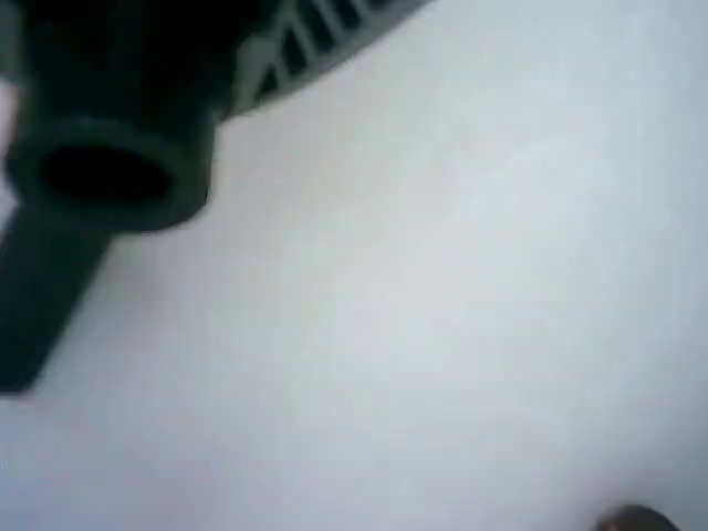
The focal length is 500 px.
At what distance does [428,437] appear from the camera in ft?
0.650

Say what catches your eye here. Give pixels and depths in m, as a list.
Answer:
- black sleeve [107, 174]: 0.072 m
